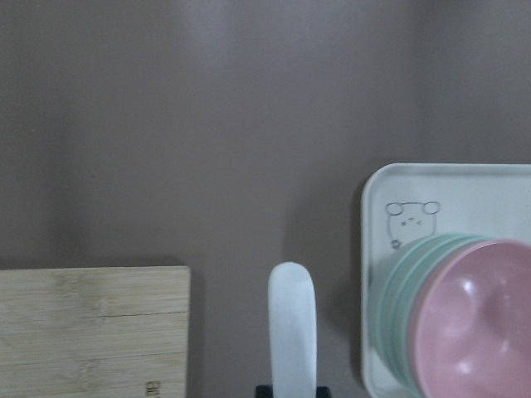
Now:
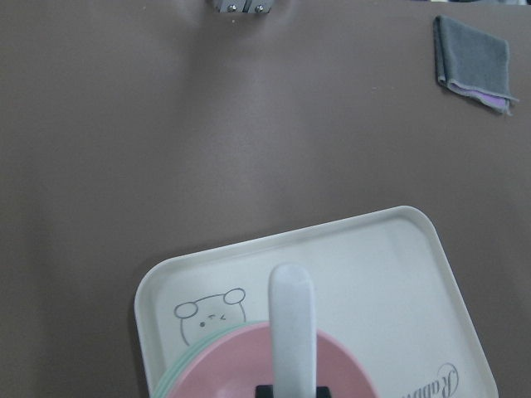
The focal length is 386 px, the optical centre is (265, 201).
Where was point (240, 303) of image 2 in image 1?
[434, 215]
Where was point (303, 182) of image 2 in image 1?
[508, 119]
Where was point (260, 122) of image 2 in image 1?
[486, 50]
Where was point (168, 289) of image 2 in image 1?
[384, 188]
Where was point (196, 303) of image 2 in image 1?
[402, 206]
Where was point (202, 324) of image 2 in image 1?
[403, 223]
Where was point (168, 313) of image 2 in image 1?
[380, 208]
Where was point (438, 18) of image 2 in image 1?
out of view
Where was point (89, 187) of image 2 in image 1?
[338, 82]
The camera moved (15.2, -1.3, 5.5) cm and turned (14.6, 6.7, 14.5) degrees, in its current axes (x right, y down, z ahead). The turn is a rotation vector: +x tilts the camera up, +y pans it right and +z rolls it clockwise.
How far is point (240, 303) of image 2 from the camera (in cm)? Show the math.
Same point in image 1: (434, 215)
Lens distortion: small
Corrected for the turn = (434, 215) rotated by (-14.6, -6.7, -14.5) degrees = (397, 275)
Shift in x = 397 − 240 = 157 px
Pixels from centre = 397 − 265 = 132 px
Depth = (focal length × move right − pixels from centre × move ahead) ÷ shift = (386 × 15.2 − 132 × 5.5) ÷ 157 = (5867.2 − 726) ÷ 157 = 5141.2 ÷ 157 = 32.7 cm
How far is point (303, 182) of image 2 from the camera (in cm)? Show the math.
Same point in image 1: (508, 119)
Lens distortion: small
Corrected for the turn = (508, 119) rotated by (-14.6, -6.7, -14.5) degrees = (429, 172)
Shift in x = 429 − 303 = 126 px
Pixels from centre = 429 − 265 = 164 px
Depth = (focal length × move right − pixels from centre × move ahead) ÷ shift = (386 × 15.2 − 164 × 5.5) ÷ 126 = (5867.2 − 902) ÷ 126 = 4965.2 ÷ 126 = 39.4 cm
